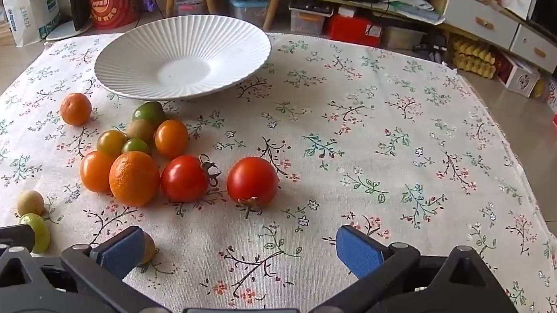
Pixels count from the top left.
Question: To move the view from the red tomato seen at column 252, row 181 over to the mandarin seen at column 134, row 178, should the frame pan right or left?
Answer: left

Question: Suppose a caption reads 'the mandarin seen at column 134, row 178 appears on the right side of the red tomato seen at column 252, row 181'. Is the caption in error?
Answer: yes

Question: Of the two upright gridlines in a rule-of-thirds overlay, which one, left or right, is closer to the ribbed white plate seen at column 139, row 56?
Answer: left

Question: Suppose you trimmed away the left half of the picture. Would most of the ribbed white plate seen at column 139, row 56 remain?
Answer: no

